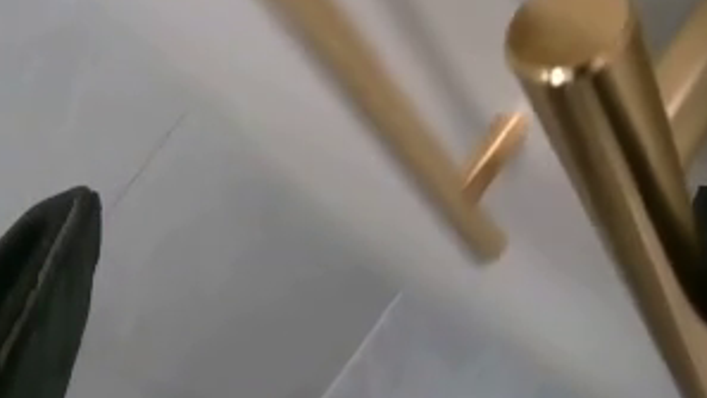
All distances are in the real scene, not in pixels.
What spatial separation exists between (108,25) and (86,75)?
0.129 ft

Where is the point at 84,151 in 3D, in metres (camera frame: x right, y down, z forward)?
(-0.203, -0.036, 0.586)

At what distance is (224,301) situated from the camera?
741 millimetres

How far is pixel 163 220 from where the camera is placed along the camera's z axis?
65.6 cm

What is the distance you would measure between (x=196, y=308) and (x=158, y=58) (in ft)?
0.810

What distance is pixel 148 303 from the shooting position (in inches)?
26.94

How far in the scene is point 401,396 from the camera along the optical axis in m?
0.857

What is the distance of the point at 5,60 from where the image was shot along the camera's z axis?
0.524 m

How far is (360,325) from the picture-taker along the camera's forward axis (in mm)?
880

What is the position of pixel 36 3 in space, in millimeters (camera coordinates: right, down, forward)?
(-212, -130, 521)

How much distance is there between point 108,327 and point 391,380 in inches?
13.39

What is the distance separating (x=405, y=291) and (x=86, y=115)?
449 mm

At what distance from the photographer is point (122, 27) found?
1.846ft

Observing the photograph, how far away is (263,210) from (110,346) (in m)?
0.183

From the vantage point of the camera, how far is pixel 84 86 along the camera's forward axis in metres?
0.565

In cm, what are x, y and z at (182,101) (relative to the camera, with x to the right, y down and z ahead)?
(-13.6, -7.7, 62.0)

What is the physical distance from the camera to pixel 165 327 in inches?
27.87
